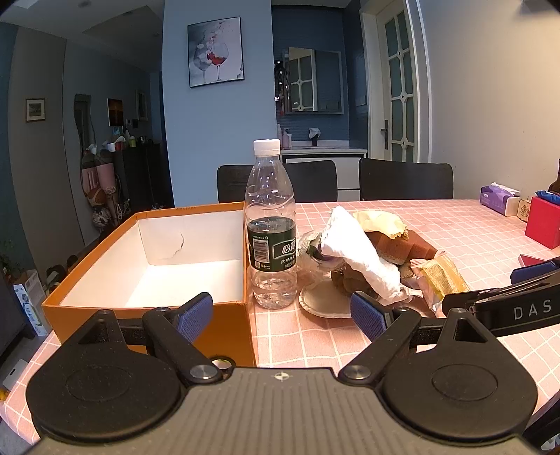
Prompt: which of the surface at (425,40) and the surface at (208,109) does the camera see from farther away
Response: The surface at (208,109)

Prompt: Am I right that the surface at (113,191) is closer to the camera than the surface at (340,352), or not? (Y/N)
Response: N

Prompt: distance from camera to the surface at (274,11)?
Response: Approx. 2.09 m

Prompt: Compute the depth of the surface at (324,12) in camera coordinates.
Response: Approx. 2.12 m

